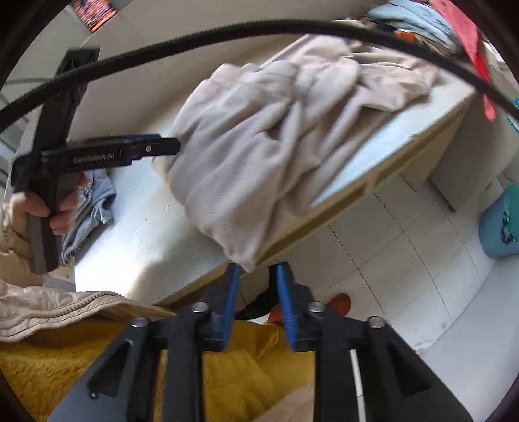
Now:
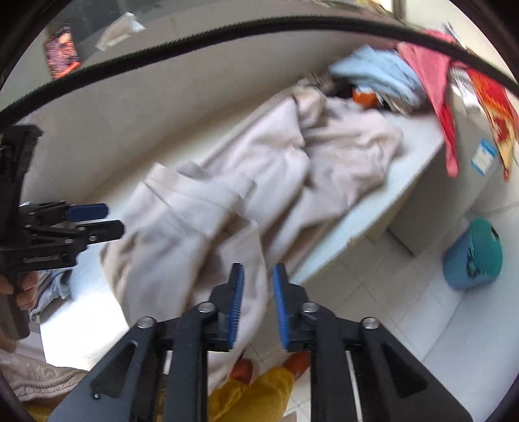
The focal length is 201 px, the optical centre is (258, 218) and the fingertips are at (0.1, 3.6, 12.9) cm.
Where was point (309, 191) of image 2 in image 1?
[363, 87]
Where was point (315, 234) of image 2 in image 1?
[373, 120]
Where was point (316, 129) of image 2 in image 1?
[362, 53]
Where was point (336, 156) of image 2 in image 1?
[383, 69]
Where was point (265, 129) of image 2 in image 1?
[317, 44]
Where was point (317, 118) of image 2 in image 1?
[363, 45]
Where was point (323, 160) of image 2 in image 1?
[371, 72]
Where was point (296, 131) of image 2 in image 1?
[346, 49]
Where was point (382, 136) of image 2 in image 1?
[422, 64]
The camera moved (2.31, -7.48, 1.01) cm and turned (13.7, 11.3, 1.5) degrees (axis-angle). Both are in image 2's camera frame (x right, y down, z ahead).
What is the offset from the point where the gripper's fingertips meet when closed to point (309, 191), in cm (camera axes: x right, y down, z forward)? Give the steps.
In image 1: (363, 87)
Lens distortion: too large to triangulate
Estimated depth ≈ 20.6 cm
Right of the camera ≈ 5.4 cm
Down from the camera ≈ -2.9 cm
Offset = (right, down, depth) - fingertips = (5.4, -2.9, 20.6) - (0.1, 3.6, 12.9) = (5.3, -6.5, 7.7) cm
Between the fingers? no
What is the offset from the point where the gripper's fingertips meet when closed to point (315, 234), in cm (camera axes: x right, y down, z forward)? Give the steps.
In image 1: (373, 120)
Lens distortion: too large to triangulate
Estimated depth ≈ 20.5 cm
Right of the camera ≈ 6.0 cm
Down from the camera ≈ 1.6 cm
Offset = (right, down, depth) - fingertips = (6.0, 1.6, 20.5) - (0.1, 3.6, 12.9) = (5.9, -2.0, 7.6) cm
Between the fingers? no
